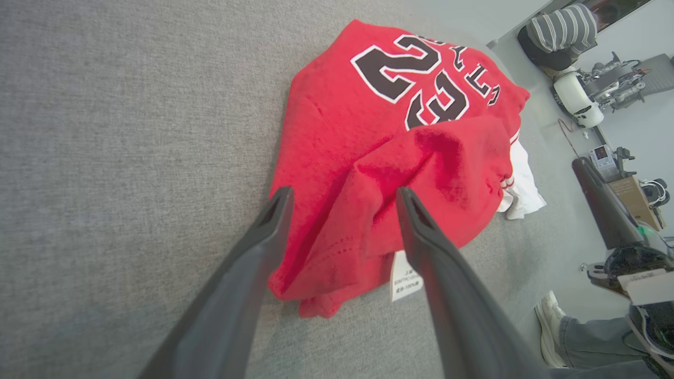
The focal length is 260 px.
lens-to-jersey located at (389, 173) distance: 5.7 inches
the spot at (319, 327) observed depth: 5.5 inches
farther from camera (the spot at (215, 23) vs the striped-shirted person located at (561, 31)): the striped-shirted person located at (561, 31)
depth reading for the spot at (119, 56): 4.8 inches
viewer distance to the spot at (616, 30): 83.4 inches
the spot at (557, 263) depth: 13.7 inches
